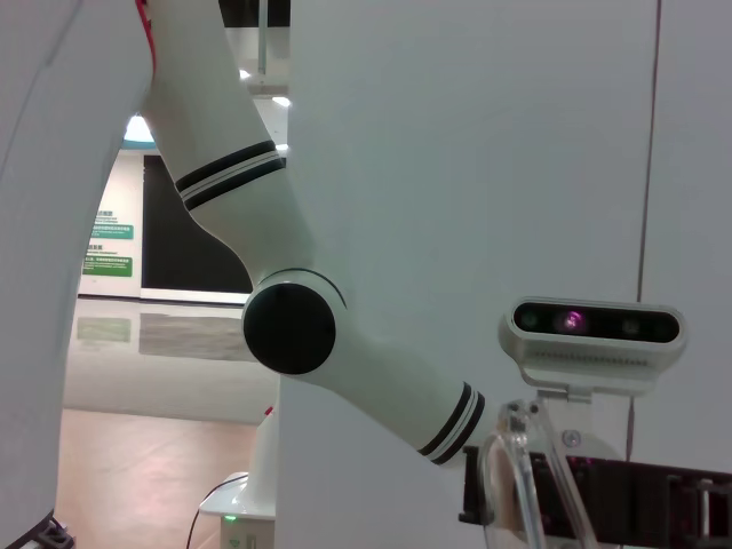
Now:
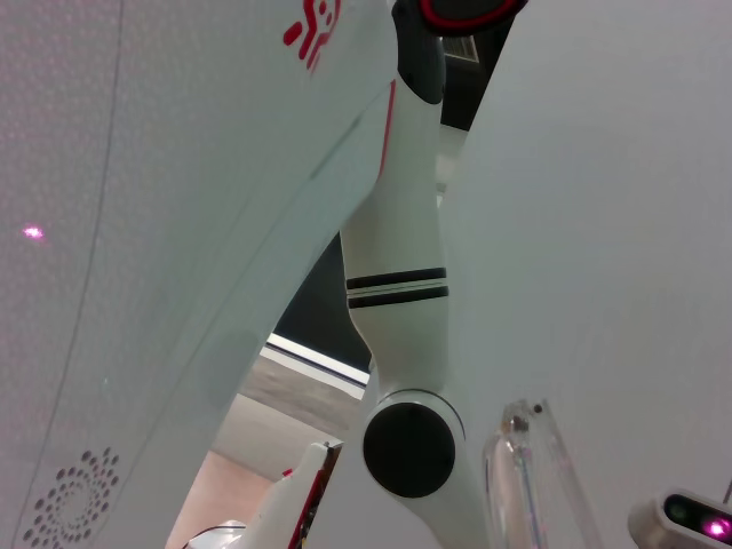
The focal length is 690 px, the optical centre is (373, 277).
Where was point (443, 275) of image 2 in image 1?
[271, 148]
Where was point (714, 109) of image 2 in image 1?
out of view
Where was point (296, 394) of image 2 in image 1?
hidden
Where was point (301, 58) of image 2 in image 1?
out of view
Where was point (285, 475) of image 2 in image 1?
[267, 413]
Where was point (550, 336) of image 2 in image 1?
[434, 186]
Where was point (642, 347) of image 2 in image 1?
[520, 165]
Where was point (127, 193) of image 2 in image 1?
out of view
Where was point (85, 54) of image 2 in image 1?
out of view
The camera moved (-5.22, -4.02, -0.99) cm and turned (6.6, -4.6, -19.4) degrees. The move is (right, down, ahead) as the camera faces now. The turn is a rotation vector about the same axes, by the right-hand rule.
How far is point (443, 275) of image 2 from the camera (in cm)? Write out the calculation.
In image 1: (271, 148)
Lens distortion: small
With the camera's turn undone = (271, 148) rotated by (-6.6, 4.6, 19.4) degrees = (362, 211)
Disparity in x = 362 - 443 = -81 px
Pixels from centre = 362 - 373 = -11 px
Depth = (focal length * move right - pixels from centre * move ahead) / disparity = (690 * (-5.22) - (-11) * (-0.99)) / (-81) = (-3601.8 - 10.89) / (-81) = -3612.69 / (-81) = 44.6 cm
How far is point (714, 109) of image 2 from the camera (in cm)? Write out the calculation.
In image 1: out of view, so can't triangulate
Estimated depth ≈ 73.5 cm
